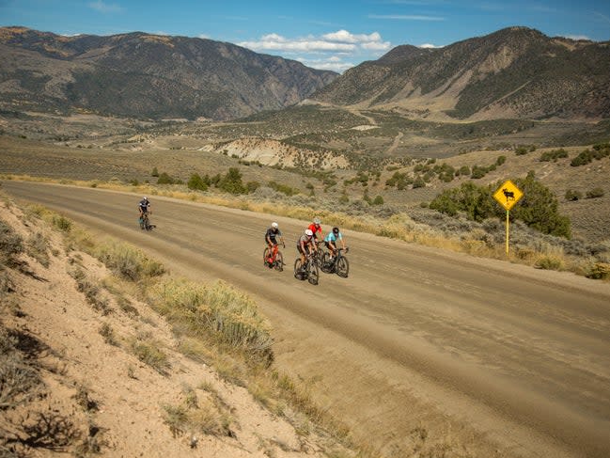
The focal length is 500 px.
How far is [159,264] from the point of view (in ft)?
50.2

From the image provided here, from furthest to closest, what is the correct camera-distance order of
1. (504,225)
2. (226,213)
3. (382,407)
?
(226,213), (504,225), (382,407)

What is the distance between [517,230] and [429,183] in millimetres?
39543

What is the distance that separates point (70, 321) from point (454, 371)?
6141 mm

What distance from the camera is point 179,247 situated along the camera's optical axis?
63.4 ft

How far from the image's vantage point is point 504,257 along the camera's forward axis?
1783 centimetres

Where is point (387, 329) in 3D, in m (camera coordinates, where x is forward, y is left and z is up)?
(10.74, -1.78, -2.16)

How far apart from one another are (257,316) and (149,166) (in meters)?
67.2

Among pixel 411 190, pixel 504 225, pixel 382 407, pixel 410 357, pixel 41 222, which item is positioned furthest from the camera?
pixel 411 190

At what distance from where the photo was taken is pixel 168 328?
8710 millimetres

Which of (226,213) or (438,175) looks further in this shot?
(438,175)

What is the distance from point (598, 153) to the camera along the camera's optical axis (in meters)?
52.8

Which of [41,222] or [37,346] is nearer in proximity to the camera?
[37,346]

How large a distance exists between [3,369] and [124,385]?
1494 mm

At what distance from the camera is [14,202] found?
16.6 metres

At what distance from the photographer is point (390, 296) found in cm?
1304

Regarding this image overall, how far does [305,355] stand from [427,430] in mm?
3187

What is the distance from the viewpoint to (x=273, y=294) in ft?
44.0

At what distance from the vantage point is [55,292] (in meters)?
7.66

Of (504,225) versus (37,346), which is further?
(504,225)

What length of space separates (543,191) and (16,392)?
31212 mm

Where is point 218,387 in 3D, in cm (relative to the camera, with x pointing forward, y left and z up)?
(682, 116, -214)

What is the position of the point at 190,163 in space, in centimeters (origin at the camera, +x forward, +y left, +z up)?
(7840, 1770, 1017)
